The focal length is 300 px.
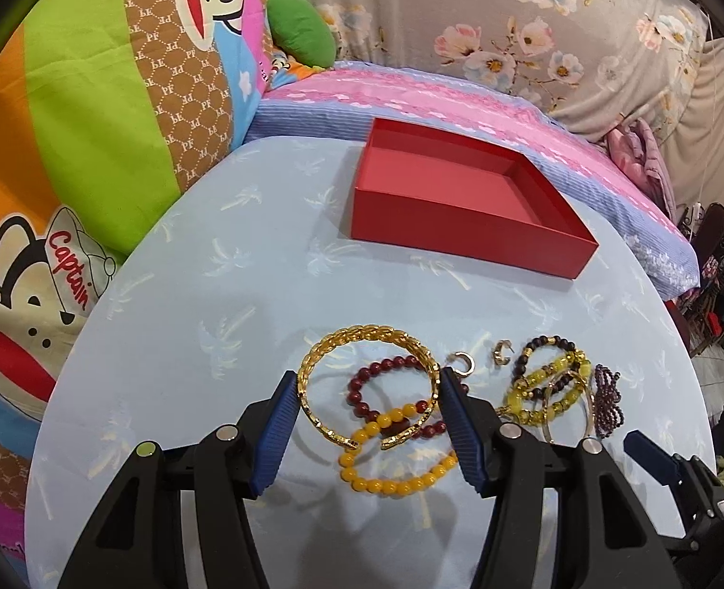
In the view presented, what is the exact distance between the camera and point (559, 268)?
0.809ft

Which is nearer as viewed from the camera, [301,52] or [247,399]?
[247,399]

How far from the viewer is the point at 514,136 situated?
20.18 inches

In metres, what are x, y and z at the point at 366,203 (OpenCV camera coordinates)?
(0.004, -0.071, 0.224)

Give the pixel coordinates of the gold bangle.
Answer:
[366,384]

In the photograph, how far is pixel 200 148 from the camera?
296mm

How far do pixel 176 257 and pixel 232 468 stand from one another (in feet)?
0.692

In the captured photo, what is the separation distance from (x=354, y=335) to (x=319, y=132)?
0.449m

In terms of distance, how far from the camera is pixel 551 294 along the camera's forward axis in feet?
0.778

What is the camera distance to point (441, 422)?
5.94 inches

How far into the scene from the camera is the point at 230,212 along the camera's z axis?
0.262 meters

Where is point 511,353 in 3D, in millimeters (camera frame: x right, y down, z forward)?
(108, 42, 191)

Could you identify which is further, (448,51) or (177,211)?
(448,51)

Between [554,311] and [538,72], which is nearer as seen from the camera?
[554,311]

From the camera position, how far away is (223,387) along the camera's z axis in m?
0.153

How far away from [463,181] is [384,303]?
0.254m

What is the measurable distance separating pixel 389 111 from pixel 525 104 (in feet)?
2.695

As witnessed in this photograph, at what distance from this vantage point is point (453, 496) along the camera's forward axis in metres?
0.126
